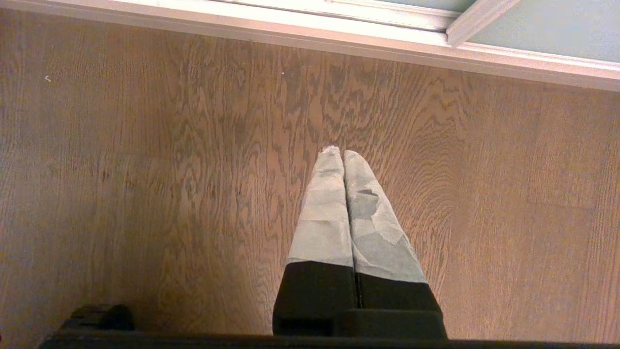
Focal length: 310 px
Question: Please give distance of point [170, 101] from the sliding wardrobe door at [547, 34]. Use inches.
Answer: ~22.8 inches

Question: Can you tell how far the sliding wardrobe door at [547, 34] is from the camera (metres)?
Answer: ~0.411 metres

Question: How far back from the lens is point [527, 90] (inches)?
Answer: ~21.9 inches

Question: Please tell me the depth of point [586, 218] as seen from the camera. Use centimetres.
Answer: ~57.8 centimetres

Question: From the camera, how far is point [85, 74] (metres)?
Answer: ~0.536 metres

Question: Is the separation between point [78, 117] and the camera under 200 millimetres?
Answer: Nope

